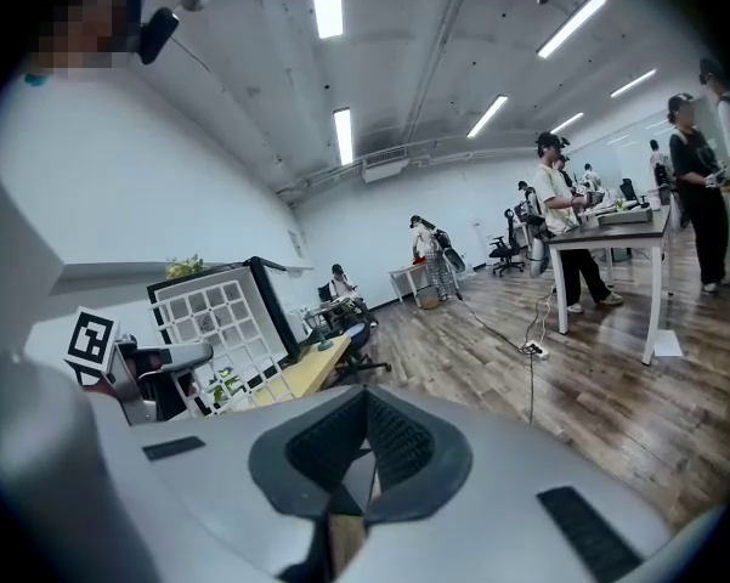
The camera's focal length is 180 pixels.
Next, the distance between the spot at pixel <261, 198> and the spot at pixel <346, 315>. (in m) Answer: around 2.256 m
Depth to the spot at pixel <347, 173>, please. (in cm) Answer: around 356.8 cm
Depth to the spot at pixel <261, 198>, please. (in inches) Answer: around 95.1 in
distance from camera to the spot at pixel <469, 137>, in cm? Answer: around 305.8 cm
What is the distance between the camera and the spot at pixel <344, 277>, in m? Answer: around 3.229 m
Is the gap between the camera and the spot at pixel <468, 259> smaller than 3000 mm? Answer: no
